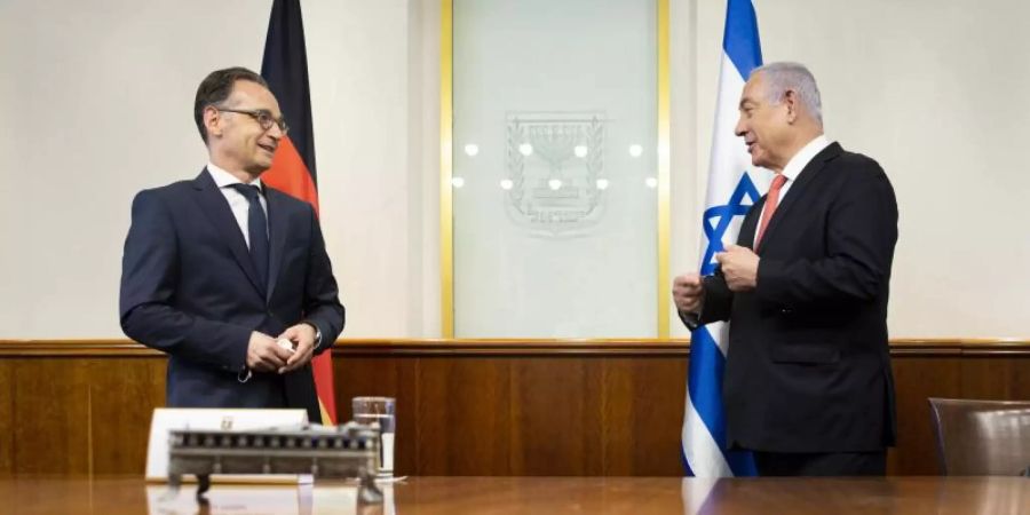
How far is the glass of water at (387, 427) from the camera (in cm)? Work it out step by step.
Edge pixels: (380, 396), (380, 478)
Real span ≈ 14.5 cm
Apparent span = 478 - 396 = 82 px
Focal length ≈ 1230 px
Distance = focal length · real span / apparent span = 1230 · 14.5 / 82 = 217.5 cm
